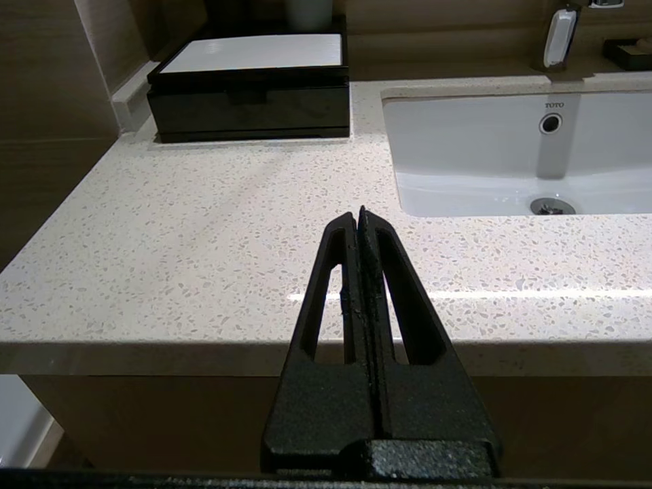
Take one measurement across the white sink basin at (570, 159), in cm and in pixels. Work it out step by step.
Actual size: about 15.4 cm
Edges: (569, 93), (572, 206)
Apparent size = sqrt((572 - 569)^2 + (206 - 93)^2) = 113 px
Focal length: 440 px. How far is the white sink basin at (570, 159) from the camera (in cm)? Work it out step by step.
Distance from the camera = focal length * actual size / apparent size = 440 * 15.4 / 113 = 60.0 cm
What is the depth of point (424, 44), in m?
0.658
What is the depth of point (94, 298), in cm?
31.5
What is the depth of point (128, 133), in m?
0.523
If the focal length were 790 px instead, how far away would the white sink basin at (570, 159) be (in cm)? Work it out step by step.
Distance from the camera = focal length * actual size / apparent size = 790 * 15.4 / 113 = 107.7 cm
